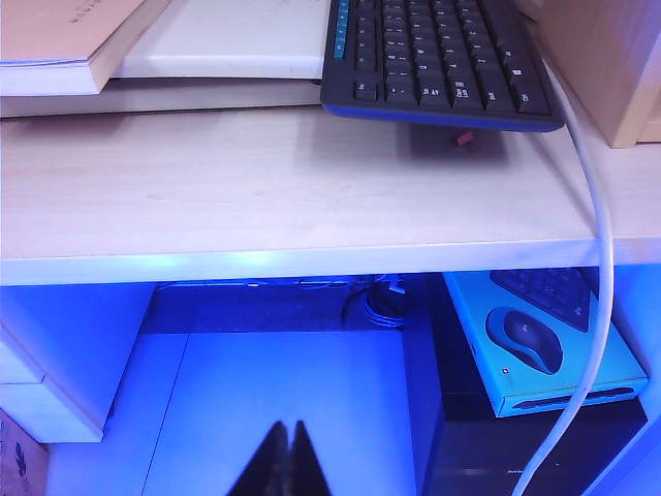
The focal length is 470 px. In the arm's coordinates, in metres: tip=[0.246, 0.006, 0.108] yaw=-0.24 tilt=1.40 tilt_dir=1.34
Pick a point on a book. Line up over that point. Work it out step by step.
Book: at (63, 47)
Spot straight below the gripper: below the picture
Gap right in the picture ≈ -0.184 m
Gap up in the picture ≈ 0.281 m
Picture right, in the arm's axes = (cos(yaw), sin(yaw)) = (cos(-0.24), sin(-0.24)) = (0.971, -0.238)
Picture up, in the arm's axes = (-sin(yaw), cos(yaw)) = (0.238, 0.971)
Move = gap right × picture right + gap up × picture up = -0.184 × (0.971, -0.238) + 0.281 × (0.238, 0.971) = (-0.112, 0.317) m
Goal = tip + move = (0.246, 0.006) + (-0.112, 0.317) = (0.134, 0.323) m
Distance to move = √((-0.112)² + 0.317²) = 0.336 m
Lined up already (within 0.02 m)? 0.336 ≥ 0.02, so no
